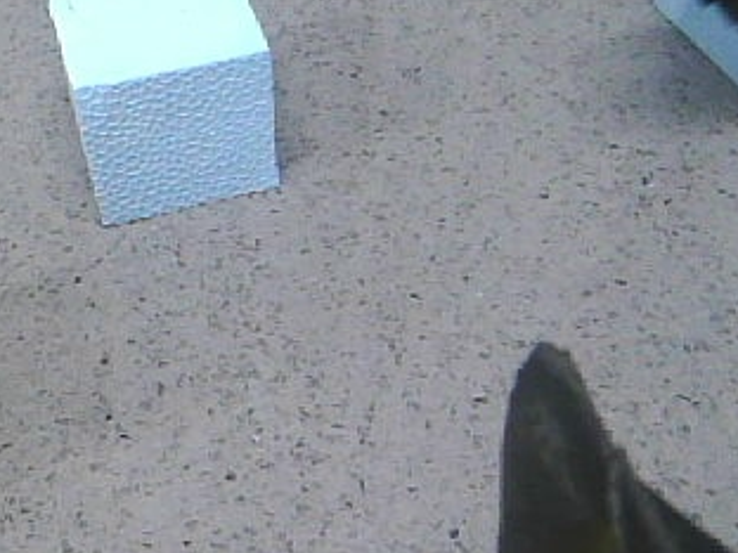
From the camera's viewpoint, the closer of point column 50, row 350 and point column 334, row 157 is point column 50, row 350.
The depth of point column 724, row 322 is 35.0 centimetres.
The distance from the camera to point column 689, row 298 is 35.6 centimetres.
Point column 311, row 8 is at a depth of 44.3 centimetres.
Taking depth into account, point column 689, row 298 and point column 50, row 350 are 18.9 centimetres apart.
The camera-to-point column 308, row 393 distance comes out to 33.1 centimetres.
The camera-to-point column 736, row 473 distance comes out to 31.9 centimetres.
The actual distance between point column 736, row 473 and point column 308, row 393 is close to 11.5 centimetres.
